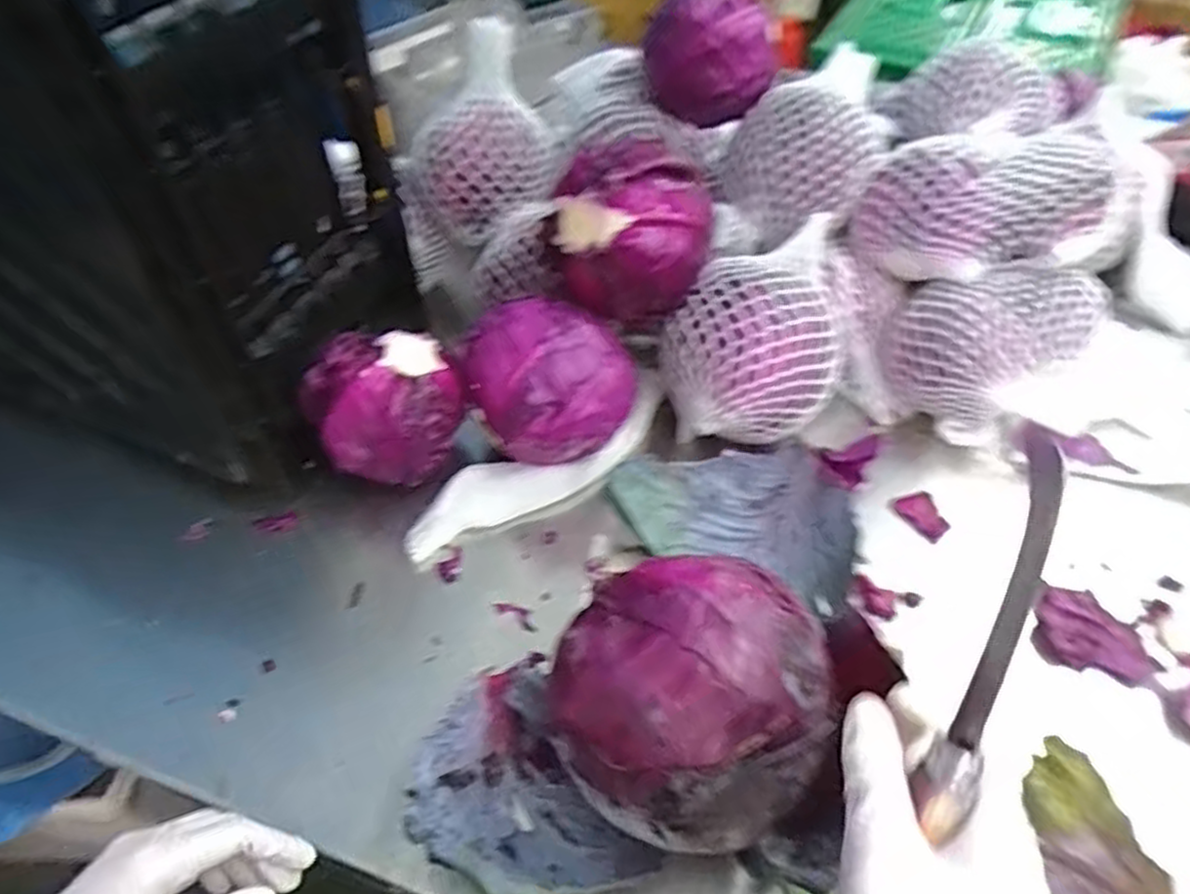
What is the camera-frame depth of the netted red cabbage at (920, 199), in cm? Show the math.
Edges: (853, 251), (994, 155)
Physical size parallel to the image plane: about 13.6 cm
Apparent size = sqrt((994 - 853)^2 + (251 - 155)^2) = 171 px
Focal length: about 740 px
Depth = focal length * physical size / apparent size = 740 * 13.6 / 171 = 58.9 cm
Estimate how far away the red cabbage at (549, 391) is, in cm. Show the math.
Edges: (462, 372), (638, 372)
Physical size parallel to the image plane: about 13.2 cm
Apparent size = 638 - 462 = 176 px
Depth = focal length * physical size / apparent size = 740 * 13.2 / 176 = 55.5 cm
